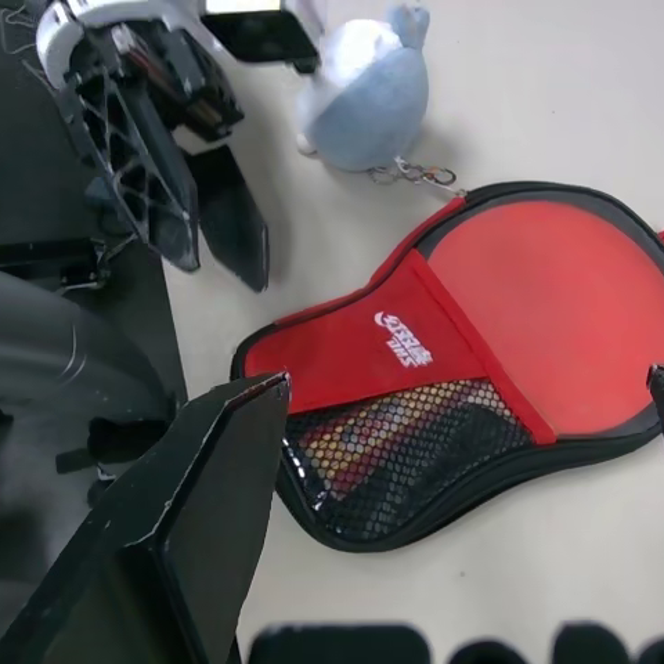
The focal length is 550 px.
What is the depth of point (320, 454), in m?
0.24
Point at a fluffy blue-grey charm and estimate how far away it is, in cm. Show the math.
Position in the image: (363, 104)
Edges: (303, 88), (428, 88)
Apparent size = 428 - 303 = 125 px
Actual size ~ 7.4 cm
Distance from the camera = focal length * actual size / apparent size = 550 * 7.4 / 125 = 32.6 cm
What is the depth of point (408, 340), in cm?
27.7
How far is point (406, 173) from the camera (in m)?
0.34
